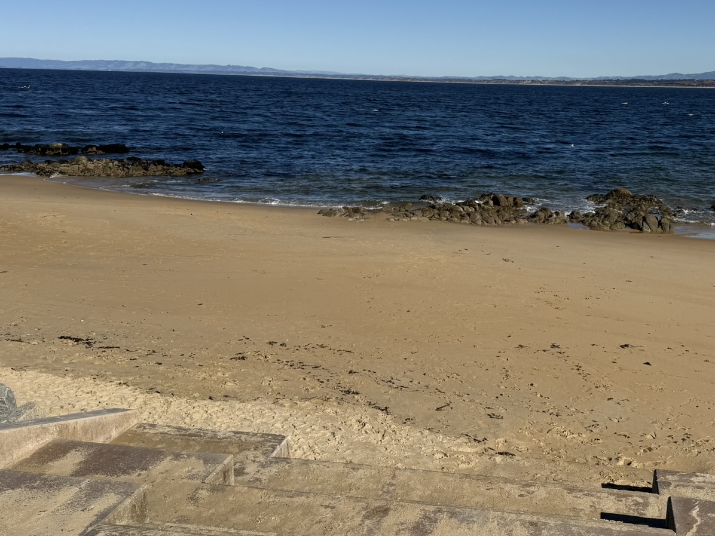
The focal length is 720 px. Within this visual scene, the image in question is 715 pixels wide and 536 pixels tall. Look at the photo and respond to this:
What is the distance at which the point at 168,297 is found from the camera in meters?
10.1

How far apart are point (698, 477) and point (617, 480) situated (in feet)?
2.78

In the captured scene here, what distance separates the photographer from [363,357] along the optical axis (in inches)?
312

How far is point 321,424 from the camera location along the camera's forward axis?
6.27m

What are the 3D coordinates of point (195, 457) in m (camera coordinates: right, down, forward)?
(-0.94, 1.12, 4.41)

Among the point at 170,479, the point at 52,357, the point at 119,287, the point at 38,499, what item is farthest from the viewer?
the point at 119,287

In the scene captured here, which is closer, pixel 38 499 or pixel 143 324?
pixel 38 499

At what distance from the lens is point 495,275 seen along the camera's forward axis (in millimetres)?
11482

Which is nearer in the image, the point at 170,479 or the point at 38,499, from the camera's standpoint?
the point at 38,499

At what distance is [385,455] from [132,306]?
505 cm

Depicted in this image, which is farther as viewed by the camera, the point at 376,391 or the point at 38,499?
the point at 376,391

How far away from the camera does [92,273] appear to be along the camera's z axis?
11348 mm

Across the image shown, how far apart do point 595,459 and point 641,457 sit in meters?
0.40

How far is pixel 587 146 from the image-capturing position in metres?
35.9

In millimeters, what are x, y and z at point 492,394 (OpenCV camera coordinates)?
(1322, 1237, 6916)

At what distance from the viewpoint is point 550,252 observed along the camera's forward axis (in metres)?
13.5

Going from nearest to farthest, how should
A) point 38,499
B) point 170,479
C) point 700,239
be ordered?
point 38,499
point 170,479
point 700,239

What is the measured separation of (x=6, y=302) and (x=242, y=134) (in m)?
30.6

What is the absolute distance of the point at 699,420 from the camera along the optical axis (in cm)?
628

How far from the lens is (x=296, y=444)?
588 cm

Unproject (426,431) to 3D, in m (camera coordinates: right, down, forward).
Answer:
(0.60, 1.41, 6.16)

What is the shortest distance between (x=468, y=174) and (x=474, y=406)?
20.1m

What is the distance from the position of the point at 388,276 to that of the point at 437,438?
5.40 metres
